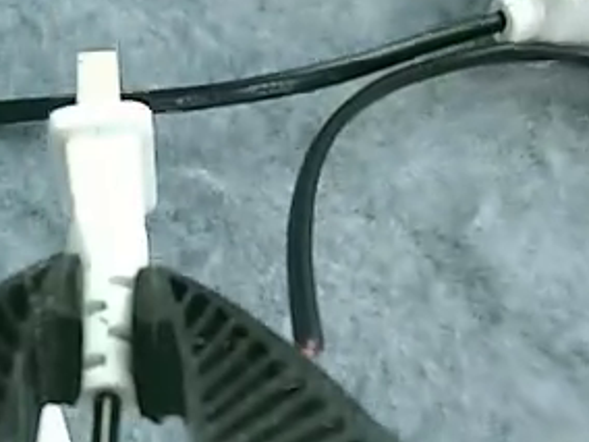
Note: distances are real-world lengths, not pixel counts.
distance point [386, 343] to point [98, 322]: 0.101 metres
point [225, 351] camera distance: 0.112 metres
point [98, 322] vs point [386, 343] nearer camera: Point [98, 322]
